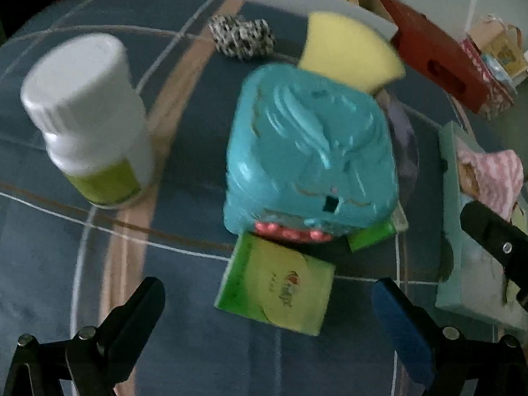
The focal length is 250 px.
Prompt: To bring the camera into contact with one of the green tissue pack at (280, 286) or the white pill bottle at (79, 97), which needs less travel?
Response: the white pill bottle

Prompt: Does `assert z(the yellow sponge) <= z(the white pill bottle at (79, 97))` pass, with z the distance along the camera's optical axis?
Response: no

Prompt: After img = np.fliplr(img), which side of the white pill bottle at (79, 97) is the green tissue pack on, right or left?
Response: left

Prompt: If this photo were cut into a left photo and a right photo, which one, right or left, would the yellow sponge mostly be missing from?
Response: left

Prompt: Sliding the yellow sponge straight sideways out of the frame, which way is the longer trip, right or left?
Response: left

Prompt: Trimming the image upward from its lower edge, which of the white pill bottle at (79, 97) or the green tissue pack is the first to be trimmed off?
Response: the green tissue pack

